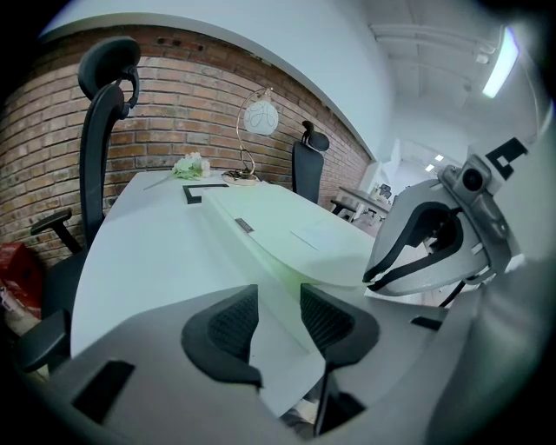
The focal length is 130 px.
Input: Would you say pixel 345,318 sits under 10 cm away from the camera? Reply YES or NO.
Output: YES.
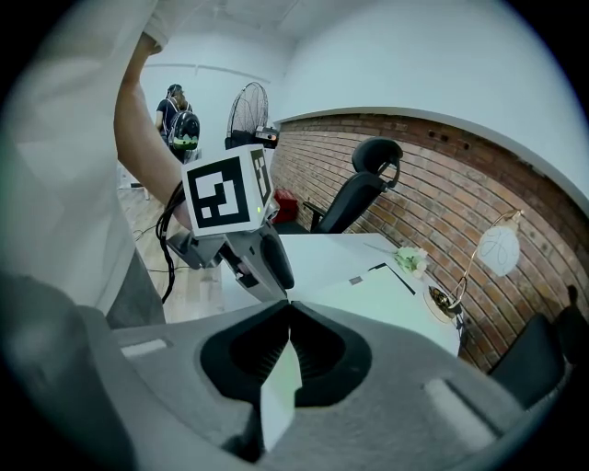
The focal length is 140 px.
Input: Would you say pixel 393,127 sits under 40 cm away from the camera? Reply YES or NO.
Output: NO.
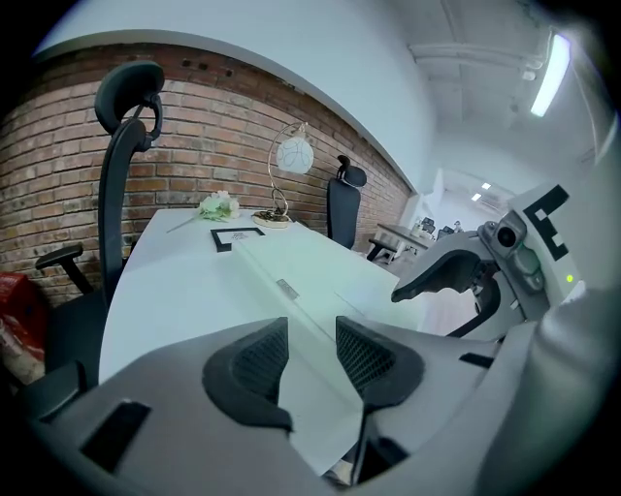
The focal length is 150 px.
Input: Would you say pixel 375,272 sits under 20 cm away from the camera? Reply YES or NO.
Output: NO.
